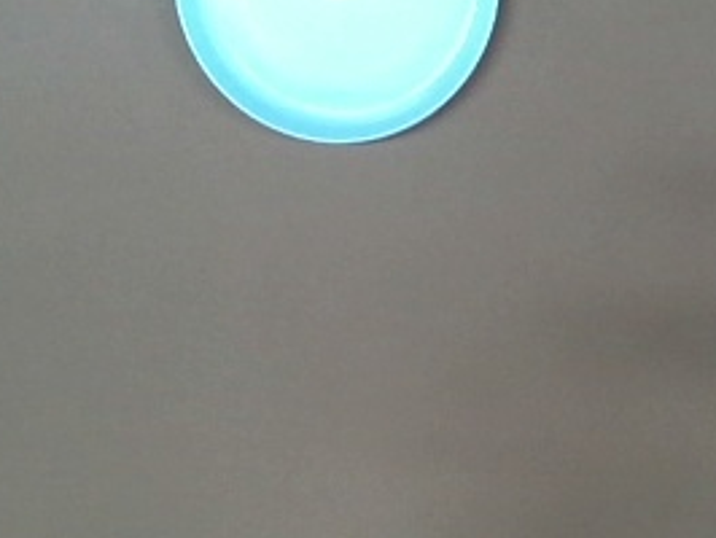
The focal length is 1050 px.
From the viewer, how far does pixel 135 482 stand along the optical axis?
0.698m

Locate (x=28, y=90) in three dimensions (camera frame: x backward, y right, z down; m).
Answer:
(-0.647, -0.195, -0.108)

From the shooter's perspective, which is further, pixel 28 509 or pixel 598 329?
pixel 28 509

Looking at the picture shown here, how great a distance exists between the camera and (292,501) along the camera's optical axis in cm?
68.6

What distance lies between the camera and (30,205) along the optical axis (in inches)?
26.14

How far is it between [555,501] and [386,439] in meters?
0.115

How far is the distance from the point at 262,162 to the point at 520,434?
0.761 ft

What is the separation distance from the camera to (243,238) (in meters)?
0.649

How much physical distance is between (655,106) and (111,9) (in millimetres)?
325

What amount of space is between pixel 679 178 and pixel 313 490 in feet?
0.995

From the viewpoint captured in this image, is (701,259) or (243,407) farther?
(243,407)

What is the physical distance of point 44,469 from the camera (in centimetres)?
70.5

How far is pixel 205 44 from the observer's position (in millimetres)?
610

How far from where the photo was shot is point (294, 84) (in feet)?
2.017

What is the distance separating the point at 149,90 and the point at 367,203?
0.146 meters

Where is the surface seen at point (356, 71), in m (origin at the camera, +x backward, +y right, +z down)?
(-0.607, 0.000, -0.115)

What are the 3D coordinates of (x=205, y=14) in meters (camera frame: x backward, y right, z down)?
(-0.608, -0.086, -0.147)

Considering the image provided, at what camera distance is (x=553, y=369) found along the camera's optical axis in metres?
0.641

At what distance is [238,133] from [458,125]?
0.434ft

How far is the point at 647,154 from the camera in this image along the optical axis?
1.974 ft
